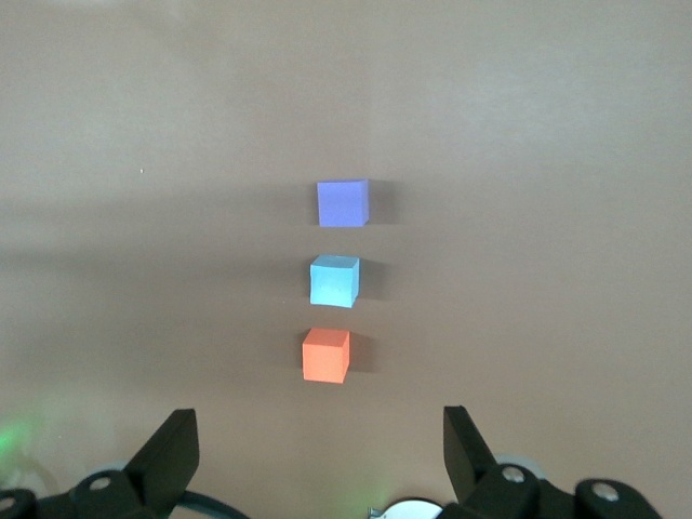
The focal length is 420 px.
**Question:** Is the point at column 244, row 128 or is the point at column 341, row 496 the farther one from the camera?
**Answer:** The point at column 341, row 496

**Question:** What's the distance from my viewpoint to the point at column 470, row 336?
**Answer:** 25.2 in

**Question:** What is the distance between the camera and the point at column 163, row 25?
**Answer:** 24.0 in

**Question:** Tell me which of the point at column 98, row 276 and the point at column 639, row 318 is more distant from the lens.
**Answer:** The point at column 98, row 276

